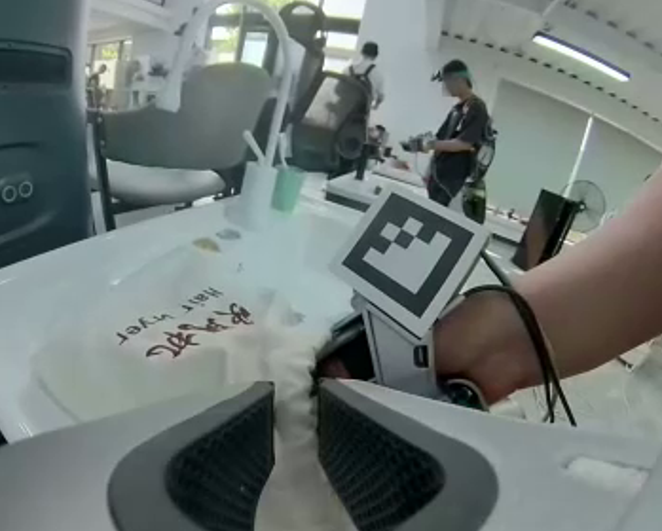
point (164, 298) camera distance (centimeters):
22.0
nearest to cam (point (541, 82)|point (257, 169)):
point (257, 169)
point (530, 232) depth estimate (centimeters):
344.3
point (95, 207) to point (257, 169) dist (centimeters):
50.2
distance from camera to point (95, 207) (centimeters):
58.9
